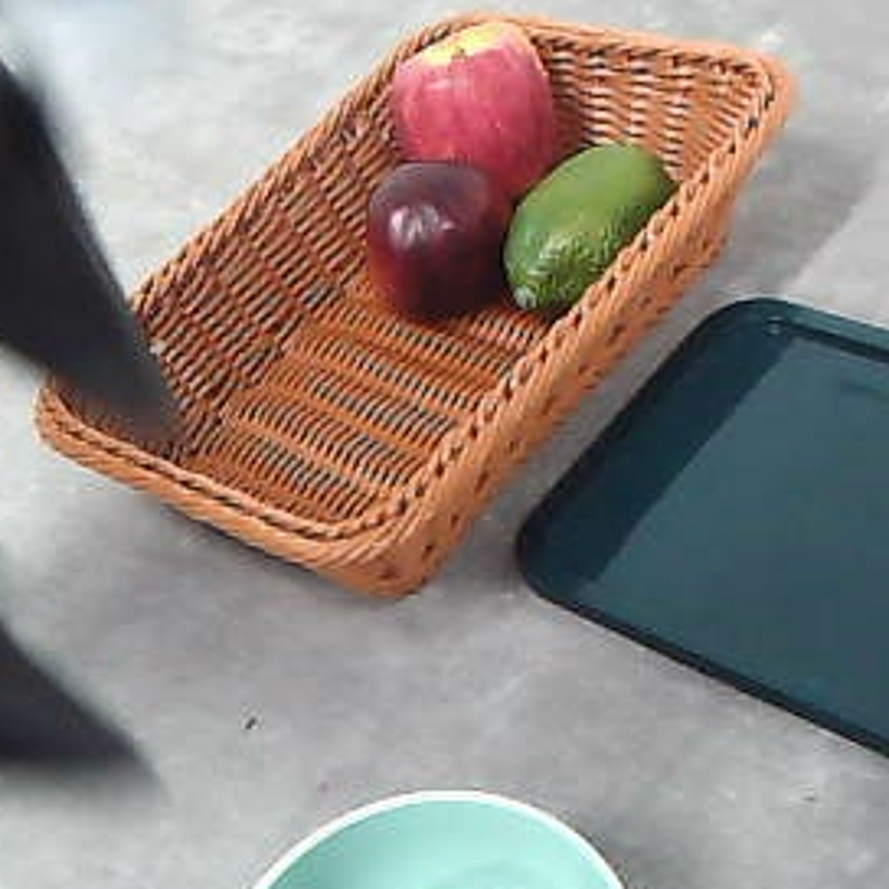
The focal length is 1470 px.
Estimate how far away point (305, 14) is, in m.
0.837
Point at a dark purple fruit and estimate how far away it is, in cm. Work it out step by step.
Position in the image: (439, 230)
Edges: (439, 161), (439, 321)
Apparent size = 321 - 161 = 160 px
Real size ≈ 6.3 cm
Depth = focal length × real size / apparent size = 1470 × 6.3 / 160 = 57.9 cm
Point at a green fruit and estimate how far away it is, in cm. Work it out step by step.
Position in the image: (583, 223)
Edges: (511, 289), (649, 150)
Apparent size = √((649 - 511)² + (289 - 150)²) = 196 px
Real size ≈ 7.5 cm
Depth = focal length × real size / apparent size = 1470 × 7.5 / 196 = 56.2 cm
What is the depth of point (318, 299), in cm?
64.7
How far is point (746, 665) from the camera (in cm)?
48.4
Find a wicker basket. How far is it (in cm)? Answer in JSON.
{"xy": [305, 423], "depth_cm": 60.8}
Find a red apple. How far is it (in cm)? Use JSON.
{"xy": [472, 106], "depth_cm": 60.4}
